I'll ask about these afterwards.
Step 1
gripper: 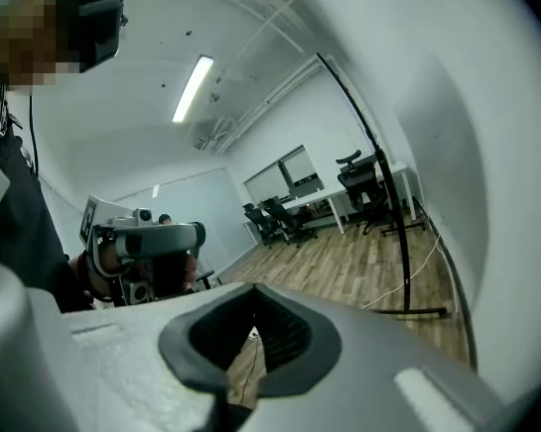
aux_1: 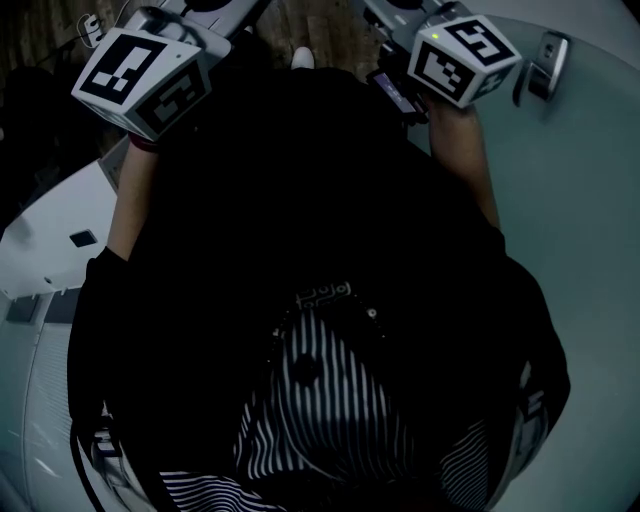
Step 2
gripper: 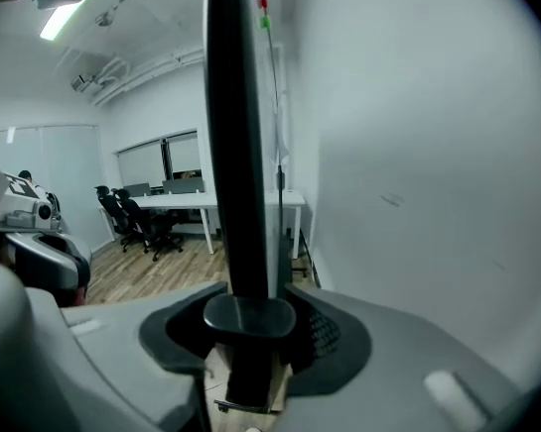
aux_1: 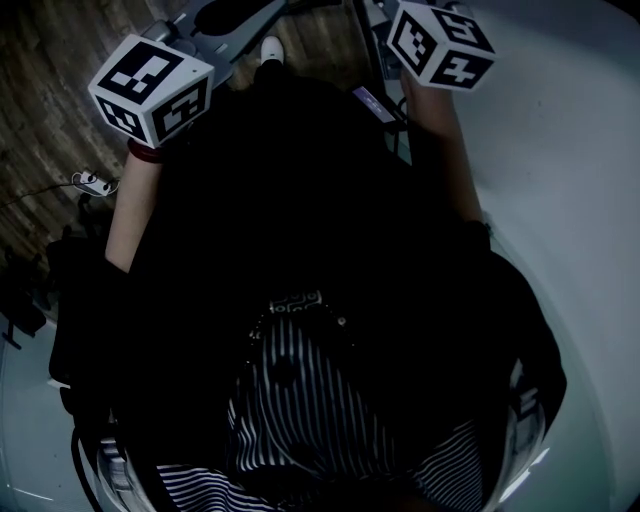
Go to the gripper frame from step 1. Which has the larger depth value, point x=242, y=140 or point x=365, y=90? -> Point x=242, y=140.
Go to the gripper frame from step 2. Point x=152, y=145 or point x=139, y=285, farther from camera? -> Point x=152, y=145.
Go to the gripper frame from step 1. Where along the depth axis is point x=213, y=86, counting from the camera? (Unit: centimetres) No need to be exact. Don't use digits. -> Two hundred six centimetres.
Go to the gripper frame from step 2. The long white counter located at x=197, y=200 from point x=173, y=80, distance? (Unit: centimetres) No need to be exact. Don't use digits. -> Two hundred one centimetres.
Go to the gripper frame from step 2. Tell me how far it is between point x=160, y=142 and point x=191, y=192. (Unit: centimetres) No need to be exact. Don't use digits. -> One hundred six centimetres.
